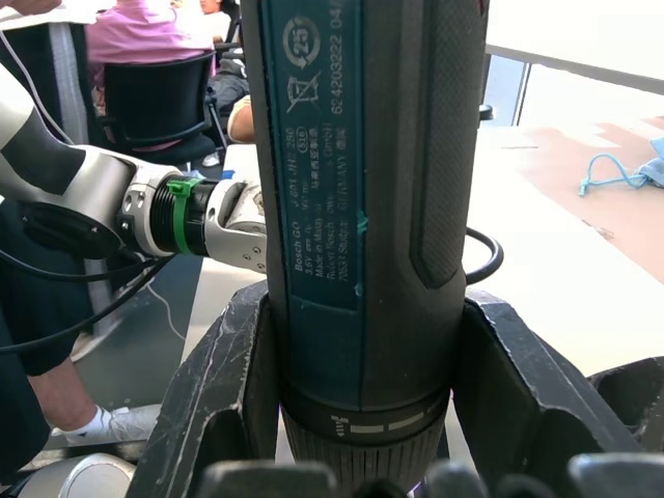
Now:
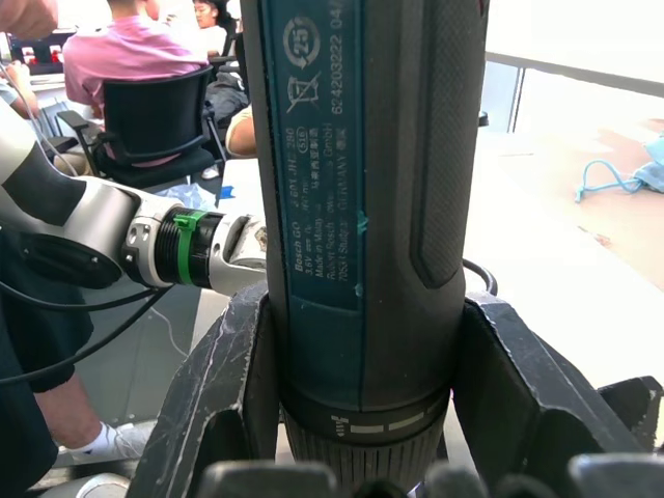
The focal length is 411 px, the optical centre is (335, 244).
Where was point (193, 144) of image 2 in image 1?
[194, 130]
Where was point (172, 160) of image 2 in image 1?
[173, 146]
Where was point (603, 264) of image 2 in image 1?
[606, 257]
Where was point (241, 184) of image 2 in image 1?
[241, 168]
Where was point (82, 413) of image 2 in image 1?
[77, 396]
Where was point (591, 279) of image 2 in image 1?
[594, 272]
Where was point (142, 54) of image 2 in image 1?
[146, 39]
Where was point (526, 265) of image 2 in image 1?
[529, 256]
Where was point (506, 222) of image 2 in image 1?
[510, 213]
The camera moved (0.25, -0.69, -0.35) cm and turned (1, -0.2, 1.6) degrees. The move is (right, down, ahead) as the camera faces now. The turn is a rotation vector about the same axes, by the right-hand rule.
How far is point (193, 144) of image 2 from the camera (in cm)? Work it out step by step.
In image 1: (194, 130)
Lens distortion: small
Corrected for the turn = (194, 130) rotated by (-1, 0.2, -1.6) degrees = (193, 142)
Shift in y = 142 - 144 = -2 px, too small to triangulate
Depth by eye ~ 152.5 cm
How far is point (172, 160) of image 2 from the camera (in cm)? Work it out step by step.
In image 1: (173, 146)
Lens distortion: small
Corrected for the turn = (173, 146) rotated by (-1, 0.2, -1.6) degrees = (173, 158)
Shift in y = 158 - 160 = -2 px, too small to triangulate
Depth by eye ~ 150.2 cm
